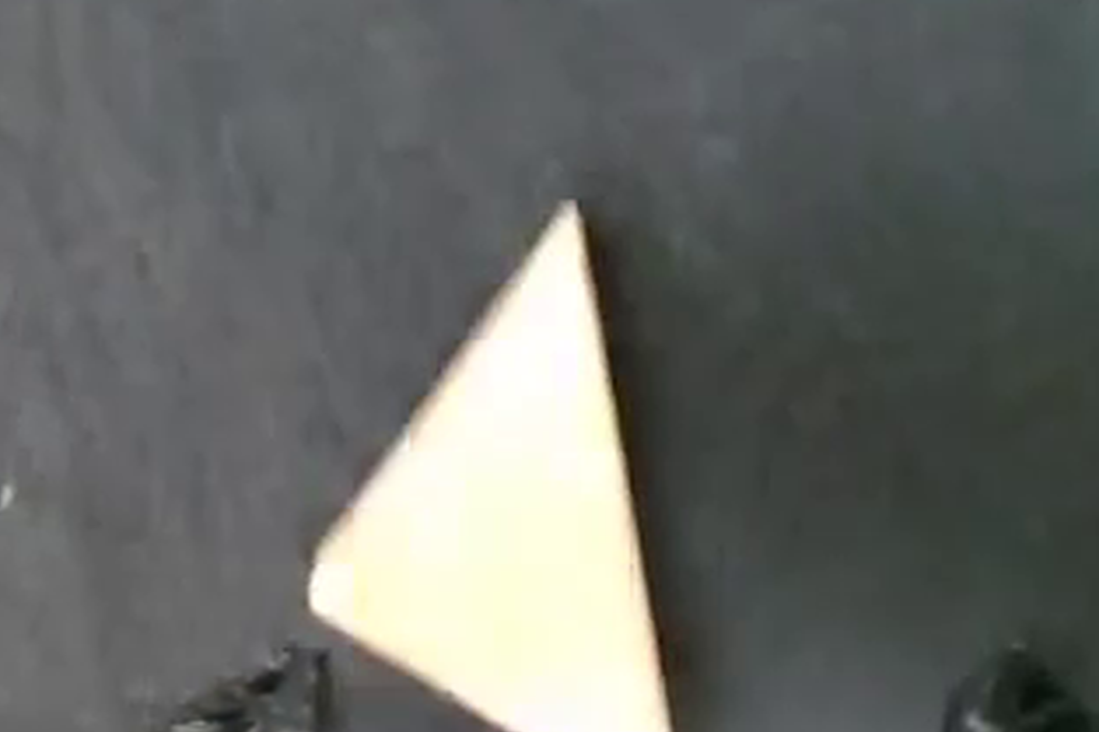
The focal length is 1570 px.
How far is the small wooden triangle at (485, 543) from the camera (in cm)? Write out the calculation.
Physical size ≈ 2.5 cm
Opposite edges: (314, 573), (635, 517)
Size in pixels = √((635 - 314)² + (573 - 517)²) = 326 px
Depth = focal length × physical size / size in pixels = 1570 × 2.5 / 326 = 12.0 cm
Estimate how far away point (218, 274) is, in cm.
11.4
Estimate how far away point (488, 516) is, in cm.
12.0
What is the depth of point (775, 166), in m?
0.110
